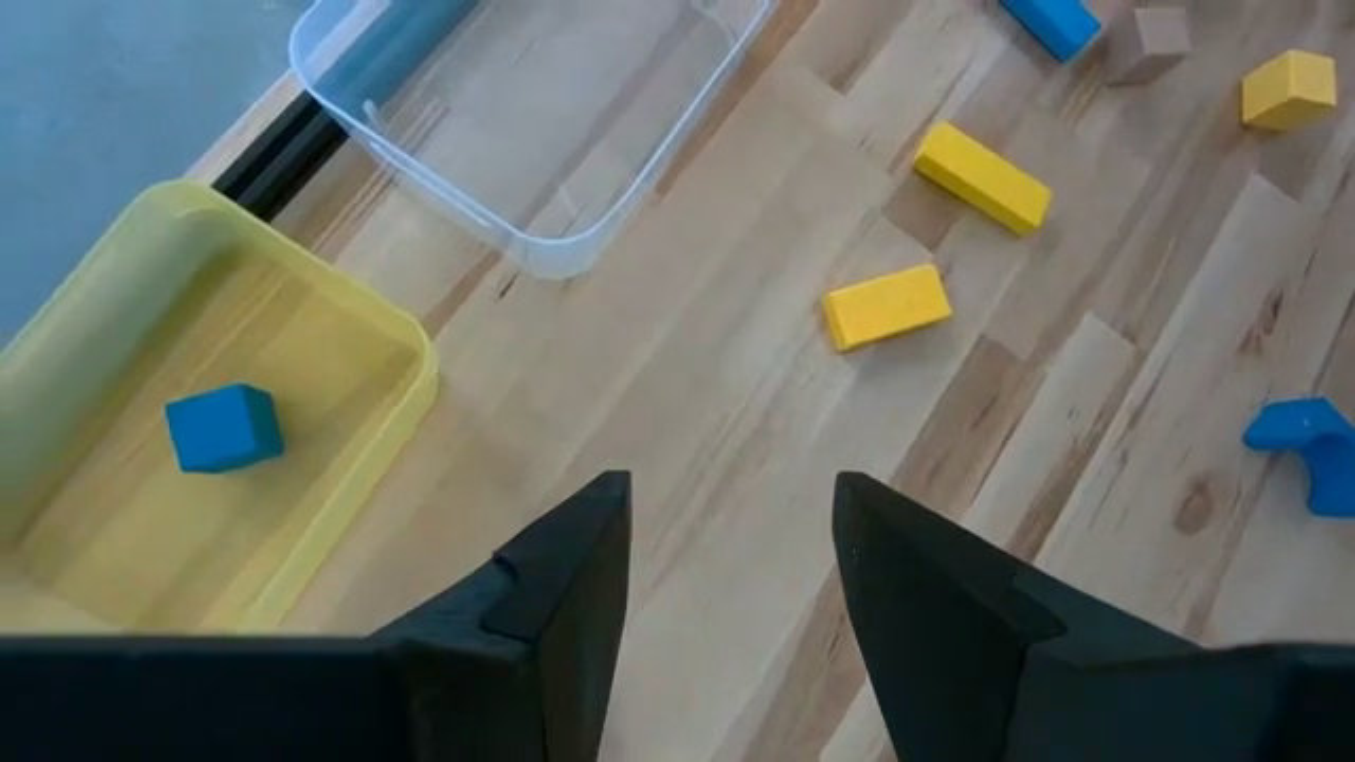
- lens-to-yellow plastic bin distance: 29.3 centimetres
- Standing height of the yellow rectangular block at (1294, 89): 2.9 centimetres
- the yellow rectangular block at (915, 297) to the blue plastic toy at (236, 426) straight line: 31.4 centimetres
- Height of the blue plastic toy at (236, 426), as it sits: 3.3 centimetres
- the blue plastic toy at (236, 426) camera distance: 27.7 centimetres
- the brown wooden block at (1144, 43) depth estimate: 37.5 centimetres
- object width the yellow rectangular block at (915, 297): 3.0 centimetres
